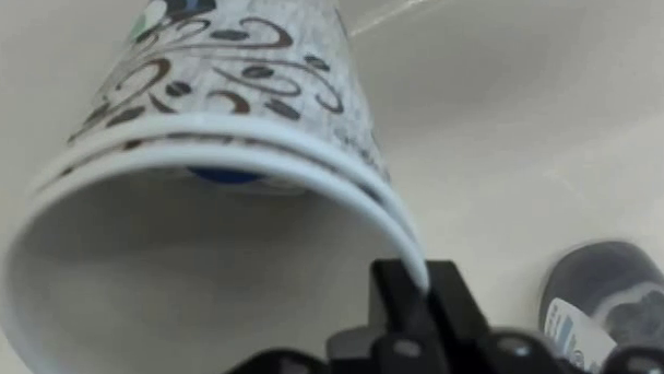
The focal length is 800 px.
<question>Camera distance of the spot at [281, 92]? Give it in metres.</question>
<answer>0.152 meters</answer>
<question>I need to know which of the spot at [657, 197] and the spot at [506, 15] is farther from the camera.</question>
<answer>the spot at [657, 197]</answer>
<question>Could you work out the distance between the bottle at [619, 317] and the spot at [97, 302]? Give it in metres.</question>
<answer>0.201 meters</answer>
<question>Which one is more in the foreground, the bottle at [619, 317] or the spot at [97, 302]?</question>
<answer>the spot at [97, 302]</answer>
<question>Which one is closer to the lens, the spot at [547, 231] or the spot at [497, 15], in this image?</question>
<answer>the spot at [497, 15]</answer>
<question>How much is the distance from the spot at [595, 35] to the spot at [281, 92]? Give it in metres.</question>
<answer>0.179 meters</answer>
